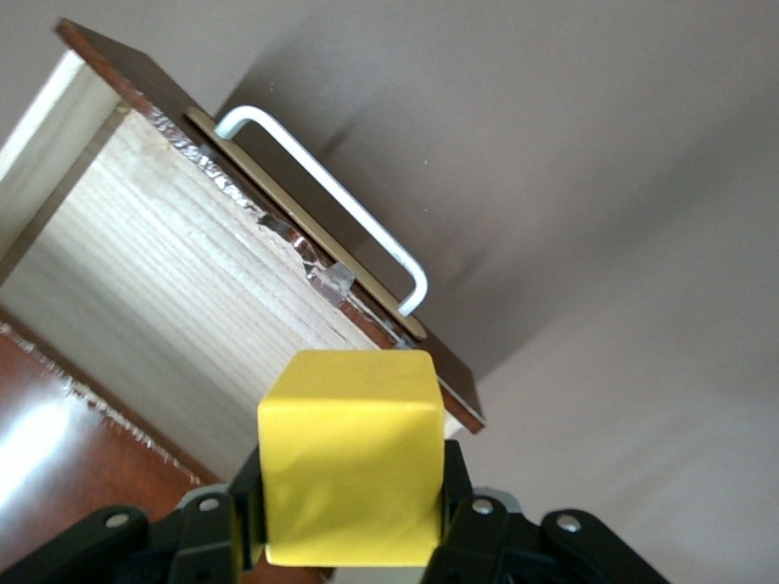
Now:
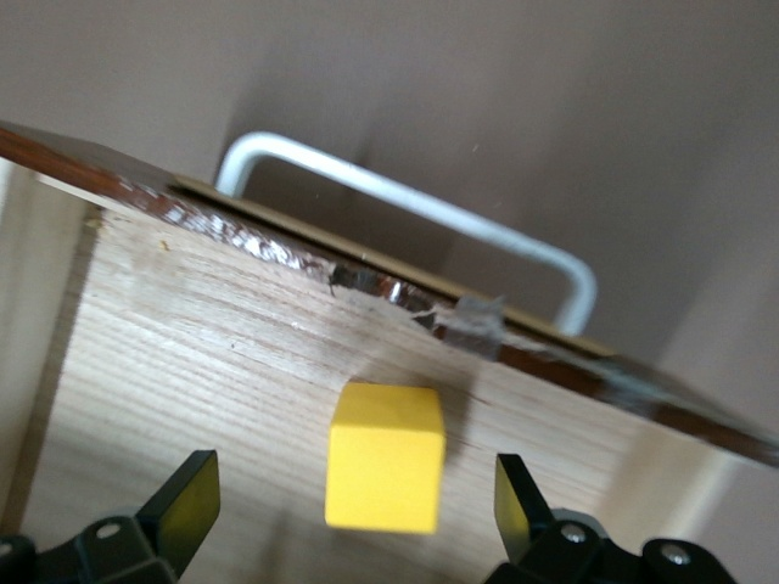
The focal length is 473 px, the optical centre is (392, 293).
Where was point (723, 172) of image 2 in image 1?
[589, 255]
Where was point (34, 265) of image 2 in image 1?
[73, 125]
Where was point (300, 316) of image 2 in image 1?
[242, 232]
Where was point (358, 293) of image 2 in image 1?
[277, 235]
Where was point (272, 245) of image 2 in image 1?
[232, 186]
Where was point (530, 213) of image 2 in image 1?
[446, 226]
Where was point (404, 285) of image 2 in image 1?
[306, 241]
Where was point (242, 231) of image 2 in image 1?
[216, 170]
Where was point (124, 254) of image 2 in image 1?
[137, 140]
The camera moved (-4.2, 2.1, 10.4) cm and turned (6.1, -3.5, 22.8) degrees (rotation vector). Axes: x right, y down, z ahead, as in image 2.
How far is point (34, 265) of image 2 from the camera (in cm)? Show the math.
Match in image 1: (73, 125)
Lens distortion: small
With the camera's turn undone = (73, 125) rotated by (-6.1, 3.5, -22.8) degrees = (90, 306)
Shift in x = 90 − 34 = 56 px
Pixels from centre = 90 − 392 = -302 px
Depth = (focal length × move right − pixels from centre × move ahead) ÷ shift = (473 × (-4.2) − (-302) × 10.4) ÷ 56 = (-1986.6 − (-3140.8)) ÷ 56 = 1154.2 ÷ 56 = 20.6 cm
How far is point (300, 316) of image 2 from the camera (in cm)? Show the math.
Match in image 1: (242, 232)
Lens distortion: small
With the camera's turn undone = (242, 232) rotated by (-6.1, 3.5, -22.8) degrees = (271, 338)
Shift in x = 271 − 300 = -29 px
Pixels from centre = 271 − 392 = -121 px
Depth = (focal length × move right − pixels from centre × move ahead) ÷ shift = (473 × (-4.2) − (-121) × 10.4) ÷ (-29) = (-1986.6 − (-1258.4)) ÷ (-29) = -728.2 ÷ (-29) = 25.1 cm
